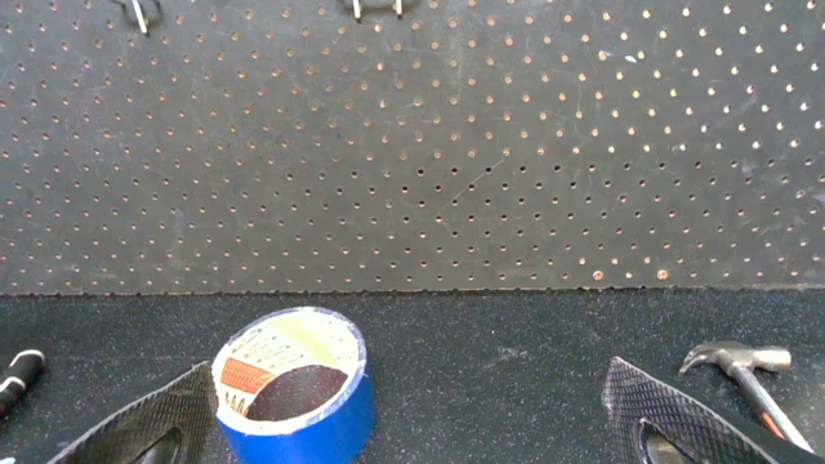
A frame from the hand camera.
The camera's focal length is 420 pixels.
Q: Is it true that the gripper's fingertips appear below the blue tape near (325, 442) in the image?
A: No.
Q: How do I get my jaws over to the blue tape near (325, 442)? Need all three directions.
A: Move the gripper 4 cm left, 12 cm down and 7 cm forward.
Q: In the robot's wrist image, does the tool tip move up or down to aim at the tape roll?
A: Shift down.
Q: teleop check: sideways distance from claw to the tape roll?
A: 9 cm left, roughly.
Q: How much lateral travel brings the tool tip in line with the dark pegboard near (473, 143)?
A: Maybe 4 cm right.
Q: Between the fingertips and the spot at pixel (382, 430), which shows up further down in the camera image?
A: In the camera image, the spot at pixel (382, 430) appears further down.
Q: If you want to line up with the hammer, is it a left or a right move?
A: It's right for the hammer.
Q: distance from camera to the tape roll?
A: Depth: 29 cm.
